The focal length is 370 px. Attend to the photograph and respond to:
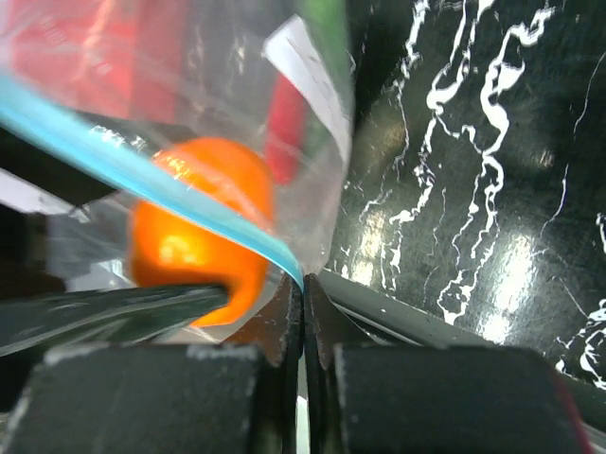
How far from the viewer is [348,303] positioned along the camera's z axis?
0.377m

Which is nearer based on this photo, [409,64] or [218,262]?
[218,262]

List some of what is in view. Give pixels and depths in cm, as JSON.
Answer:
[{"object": "orange", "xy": [194, 241], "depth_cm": 14.1}]

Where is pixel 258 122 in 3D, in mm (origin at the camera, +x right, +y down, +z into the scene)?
(-42, -95, 323)

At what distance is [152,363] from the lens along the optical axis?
3.4cm

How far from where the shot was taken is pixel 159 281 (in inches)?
5.75

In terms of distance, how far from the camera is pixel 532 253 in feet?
0.903

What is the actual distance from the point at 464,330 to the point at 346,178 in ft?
0.558

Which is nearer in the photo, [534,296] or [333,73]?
[534,296]

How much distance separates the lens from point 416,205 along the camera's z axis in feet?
1.045

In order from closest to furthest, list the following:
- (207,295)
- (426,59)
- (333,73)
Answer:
1. (207,295)
2. (426,59)
3. (333,73)

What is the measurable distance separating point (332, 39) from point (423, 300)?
0.797 feet

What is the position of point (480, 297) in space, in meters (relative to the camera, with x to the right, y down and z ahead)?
(0.142, 0.054, 0.302)

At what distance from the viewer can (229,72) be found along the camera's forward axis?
319mm

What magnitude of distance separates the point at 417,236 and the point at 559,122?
13.2 cm

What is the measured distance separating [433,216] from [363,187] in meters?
0.069

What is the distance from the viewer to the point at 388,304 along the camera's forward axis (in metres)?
0.351

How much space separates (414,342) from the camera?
1.129ft
